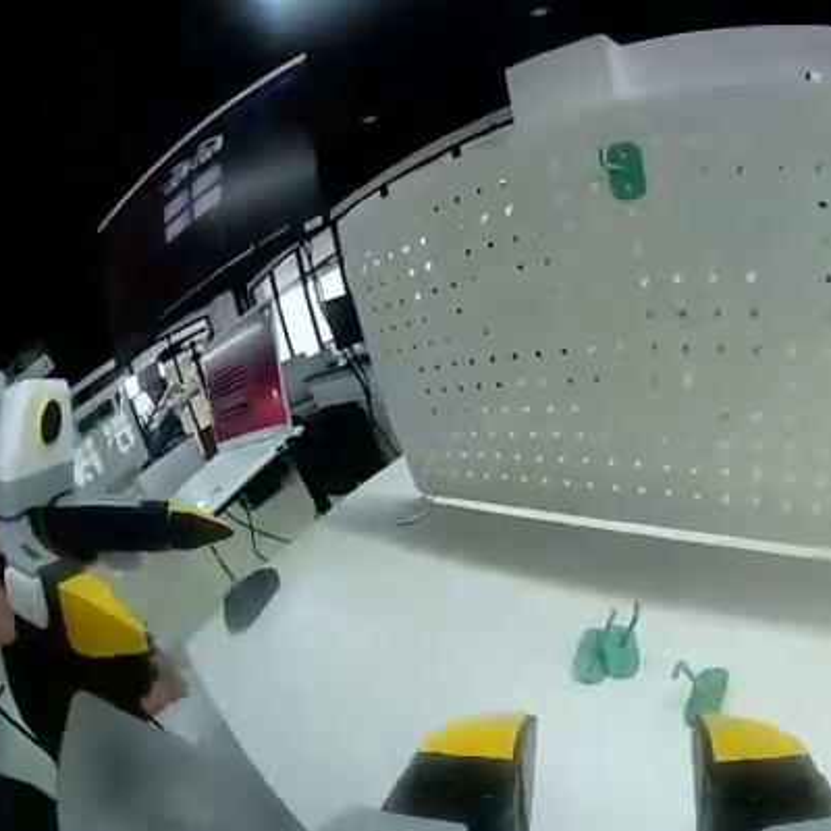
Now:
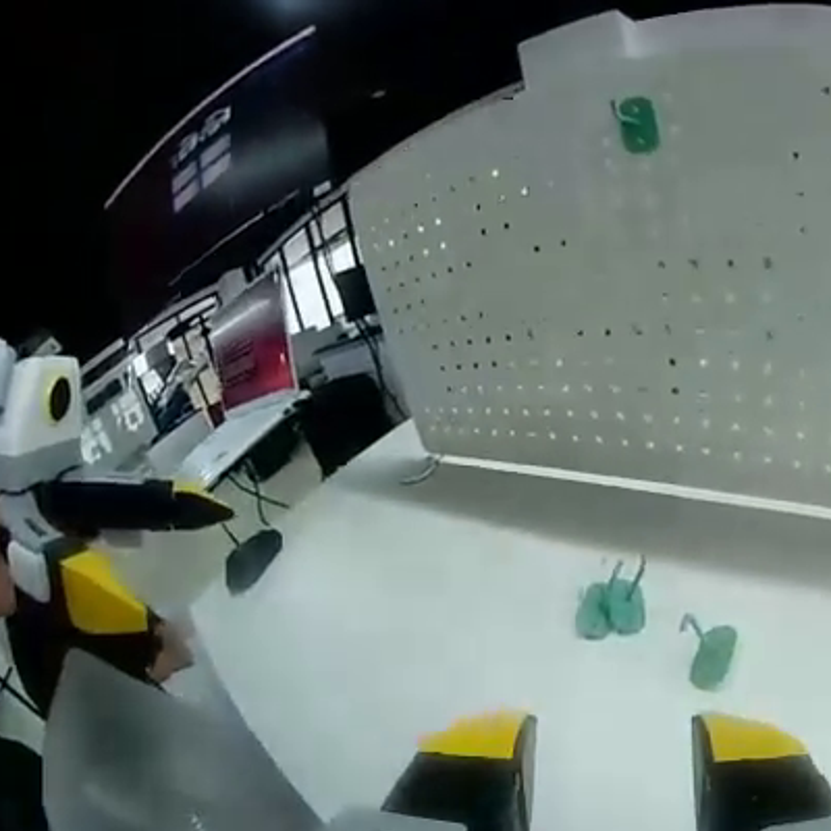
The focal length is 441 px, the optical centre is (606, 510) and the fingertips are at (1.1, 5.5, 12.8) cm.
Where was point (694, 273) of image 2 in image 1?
[681, 321]
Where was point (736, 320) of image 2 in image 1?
[723, 367]
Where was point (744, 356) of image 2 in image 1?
[732, 401]
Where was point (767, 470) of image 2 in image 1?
[756, 511]
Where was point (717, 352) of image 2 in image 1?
[705, 396]
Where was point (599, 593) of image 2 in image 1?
[595, 638]
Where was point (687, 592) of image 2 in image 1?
[680, 637]
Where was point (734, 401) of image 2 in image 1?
[723, 446]
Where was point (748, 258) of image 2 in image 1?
[735, 308]
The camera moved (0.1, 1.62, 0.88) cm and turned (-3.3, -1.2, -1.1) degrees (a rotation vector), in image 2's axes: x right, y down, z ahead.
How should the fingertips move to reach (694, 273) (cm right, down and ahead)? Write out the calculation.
Match in image 1: (681, 321)
Lens distortion: too large to triangulate
Estimated depth ≈ 27.2 cm
Right of the camera ≈ 6.1 cm
Down from the camera ≈ -16.6 cm
From the fingertips = (right, down, depth) - fingertips = (6.1, -16.6, 27.2) - (1.1, 5.5, 12.8) = (5.0, -22.1, 14.4) cm
Between the fingers? no
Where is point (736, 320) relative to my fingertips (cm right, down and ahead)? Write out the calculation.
Match in image 1: (723, 367)
Lens distortion: too large to triangulate
Estimated depth ≈ 28.0 cm
Right of the camera ≈ 9.1 cm
Down from the camera ≈ -13.3 cm
From the fingertips = (right, down, depth) - fingertips = (9.1, -13.3, 28.0) - (1.1, 5.5, 12.8) = (8.0, -18.8, 15.2) cm
Between the fingers? no
